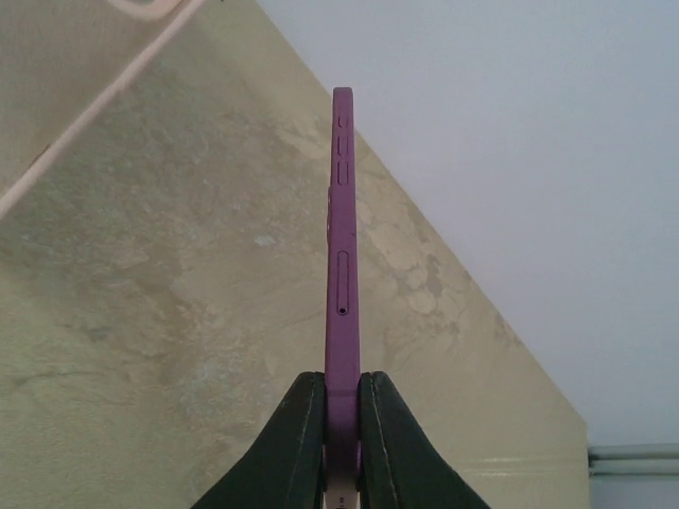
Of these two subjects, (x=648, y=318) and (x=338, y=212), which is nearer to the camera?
(x=338, y=212)

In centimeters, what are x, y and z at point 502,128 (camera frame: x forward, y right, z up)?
(36.6, 14.4, 10.9)

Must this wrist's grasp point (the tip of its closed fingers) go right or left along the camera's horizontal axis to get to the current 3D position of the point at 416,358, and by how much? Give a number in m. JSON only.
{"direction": "right", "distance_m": 0.064}

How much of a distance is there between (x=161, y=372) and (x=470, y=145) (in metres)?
0.320

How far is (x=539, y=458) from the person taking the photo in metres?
0.431

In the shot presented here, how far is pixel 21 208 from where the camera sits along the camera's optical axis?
0.191 meters

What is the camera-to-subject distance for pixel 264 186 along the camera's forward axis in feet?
0.992

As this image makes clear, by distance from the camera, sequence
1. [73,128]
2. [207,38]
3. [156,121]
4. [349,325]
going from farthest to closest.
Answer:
[207,38]
[156,121]
[73,128]
[349,325]

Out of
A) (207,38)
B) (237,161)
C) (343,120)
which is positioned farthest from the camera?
(207,38)

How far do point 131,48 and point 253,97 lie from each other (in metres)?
0.092

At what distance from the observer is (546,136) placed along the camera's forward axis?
0.355 m

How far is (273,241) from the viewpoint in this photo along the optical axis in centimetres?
28.9

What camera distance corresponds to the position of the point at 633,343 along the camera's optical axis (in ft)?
1.462

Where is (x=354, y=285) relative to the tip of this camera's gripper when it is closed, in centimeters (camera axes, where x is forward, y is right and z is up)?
(0.4, 0.3, 2.5)

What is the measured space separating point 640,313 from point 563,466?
19.0 centimetres

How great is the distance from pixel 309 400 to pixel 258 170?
0.249m

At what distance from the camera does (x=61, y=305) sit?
188 millimetres

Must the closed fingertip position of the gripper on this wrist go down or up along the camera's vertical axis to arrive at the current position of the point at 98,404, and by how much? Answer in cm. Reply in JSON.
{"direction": "down", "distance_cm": 3.5}

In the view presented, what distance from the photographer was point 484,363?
0.424 metres

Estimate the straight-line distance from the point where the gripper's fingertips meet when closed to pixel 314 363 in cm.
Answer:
18.5

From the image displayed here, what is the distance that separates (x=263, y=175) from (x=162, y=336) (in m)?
0.141

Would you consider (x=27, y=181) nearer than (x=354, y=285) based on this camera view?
No

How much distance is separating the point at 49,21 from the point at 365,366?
0.293 m

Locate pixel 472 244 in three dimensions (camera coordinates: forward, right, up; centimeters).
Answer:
(45.0, 14.4, 0.8)

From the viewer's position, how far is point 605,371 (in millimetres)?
485

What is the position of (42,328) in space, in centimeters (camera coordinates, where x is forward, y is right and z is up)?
(18.0, -13.0, -3.3)

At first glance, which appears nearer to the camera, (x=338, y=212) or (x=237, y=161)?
(x=338, y=212)
